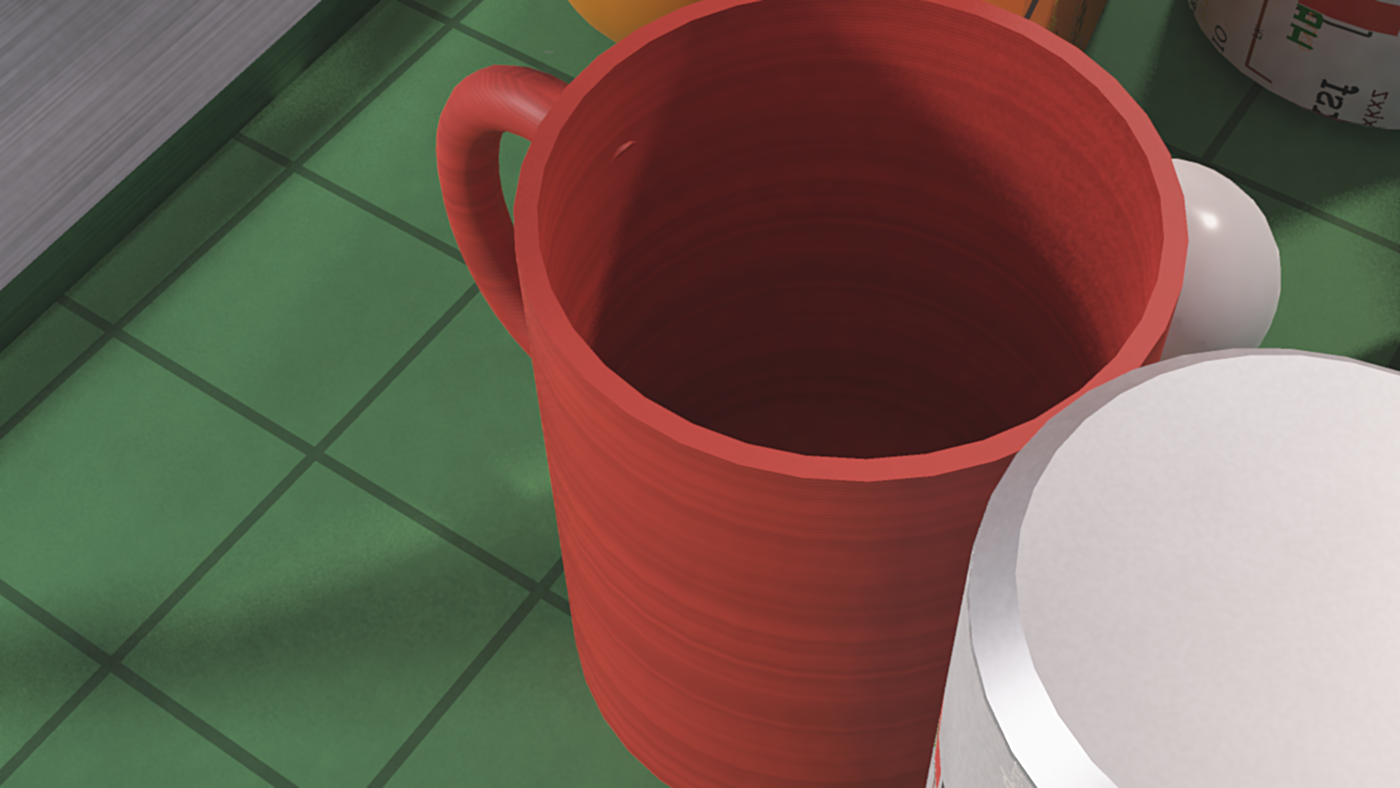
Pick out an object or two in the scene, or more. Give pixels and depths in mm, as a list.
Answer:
- mug [805,317]: 310 mm

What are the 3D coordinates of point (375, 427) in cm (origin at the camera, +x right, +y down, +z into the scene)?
(-6.0, 0.6, 33.3)

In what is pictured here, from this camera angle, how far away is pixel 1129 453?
17.9cm

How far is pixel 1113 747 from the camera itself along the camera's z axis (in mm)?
161

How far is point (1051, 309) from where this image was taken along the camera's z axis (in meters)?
0.276

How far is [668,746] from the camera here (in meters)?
0.278

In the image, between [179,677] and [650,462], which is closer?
[650,462]

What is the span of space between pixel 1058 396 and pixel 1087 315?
2.3 cm

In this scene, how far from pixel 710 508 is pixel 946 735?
0.133 feet

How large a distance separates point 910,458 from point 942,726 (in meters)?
0.030

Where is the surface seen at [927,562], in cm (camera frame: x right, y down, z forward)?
(2.8, 2.0, 21.9)

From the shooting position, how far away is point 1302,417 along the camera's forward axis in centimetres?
18.2

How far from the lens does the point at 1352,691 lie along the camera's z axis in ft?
0.537

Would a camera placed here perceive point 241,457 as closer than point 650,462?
No

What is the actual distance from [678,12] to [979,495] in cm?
8.4

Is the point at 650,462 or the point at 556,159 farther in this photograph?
the point at 556,159

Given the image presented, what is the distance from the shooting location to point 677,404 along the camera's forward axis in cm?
31.6

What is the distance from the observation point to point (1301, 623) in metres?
0.168
